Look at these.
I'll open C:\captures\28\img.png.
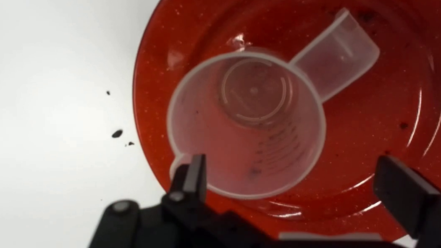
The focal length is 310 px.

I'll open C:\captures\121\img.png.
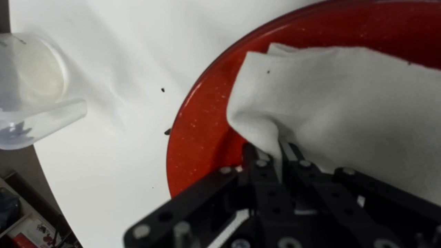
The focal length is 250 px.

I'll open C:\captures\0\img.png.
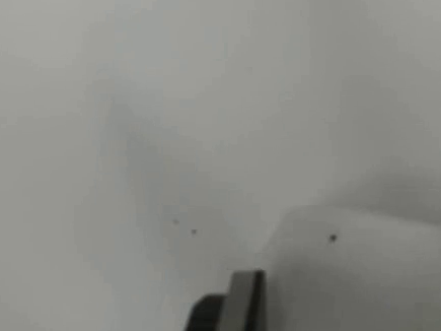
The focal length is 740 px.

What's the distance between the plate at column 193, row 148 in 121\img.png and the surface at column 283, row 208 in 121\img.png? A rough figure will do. The distance is about 10 centimeters.
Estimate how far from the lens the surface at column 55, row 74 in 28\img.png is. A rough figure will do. Its depth is about 27 centimeters.
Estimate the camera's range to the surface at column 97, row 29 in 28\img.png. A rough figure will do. Somewhere near 25 centimeters.
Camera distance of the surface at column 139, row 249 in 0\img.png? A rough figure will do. The surface at column 139, row 249 in 0\img.png sits about 19 centimeters away.
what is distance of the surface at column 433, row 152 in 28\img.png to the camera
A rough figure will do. I'd estimate 22 centimeters.
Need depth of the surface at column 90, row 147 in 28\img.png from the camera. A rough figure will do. Close to 29 centimeters.
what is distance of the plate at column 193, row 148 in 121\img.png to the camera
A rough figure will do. That's 18 centimeters.
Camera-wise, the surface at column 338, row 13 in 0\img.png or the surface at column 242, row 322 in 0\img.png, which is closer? Going with the surface at column 242, row 322 in 0\img.png.
